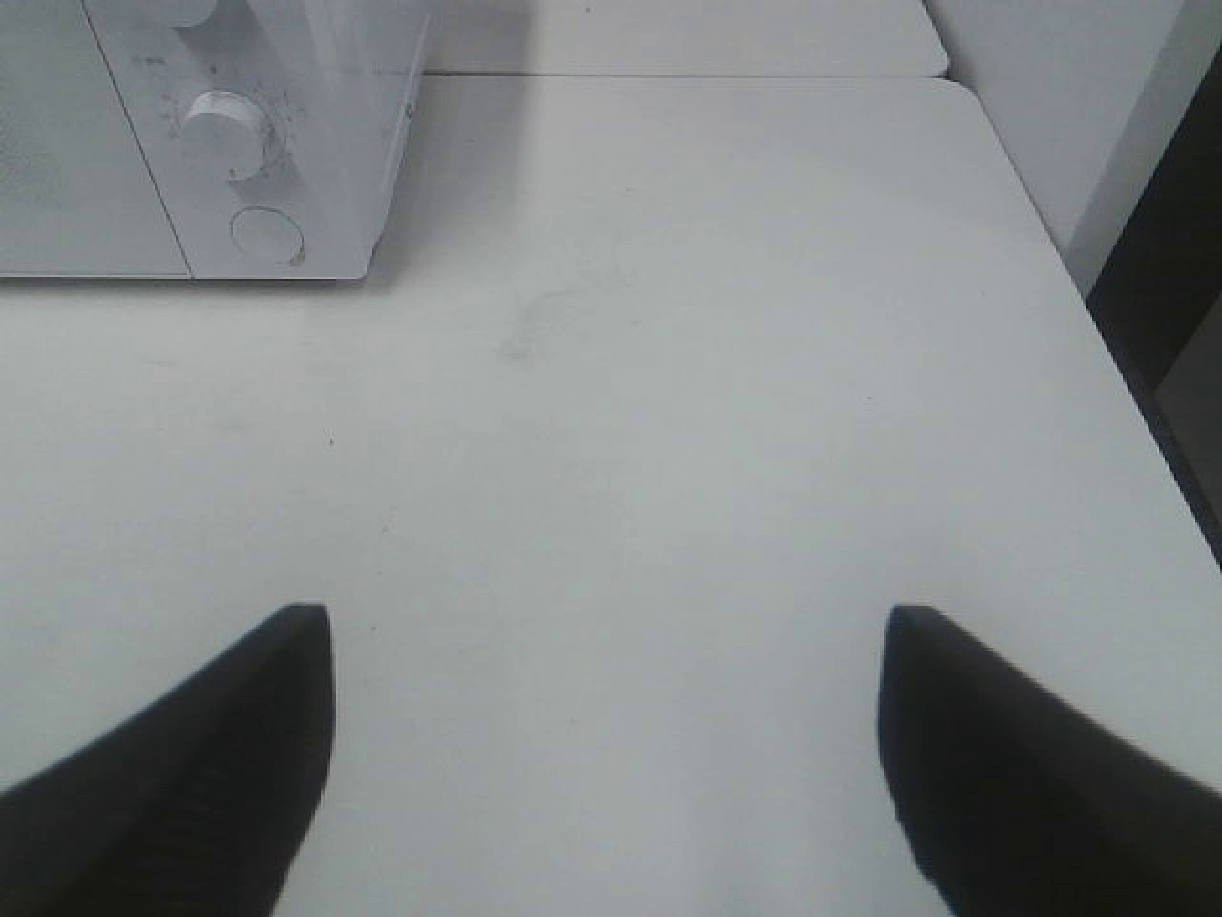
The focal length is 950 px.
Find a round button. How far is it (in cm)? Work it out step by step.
Location: (231, 138)
Endpoints: (198, 165), (257, 106)
Size in pixels = √((257 − 198)² + (165 − 106)²) = 83 px
True size ≈ 3.9 cm
Depth = focal length × true size / size in pixels = 950 × 3.9 / 83 = 44.6 cm
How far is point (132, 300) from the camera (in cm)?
52.4
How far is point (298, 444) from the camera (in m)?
0.46
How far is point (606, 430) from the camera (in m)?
0.46
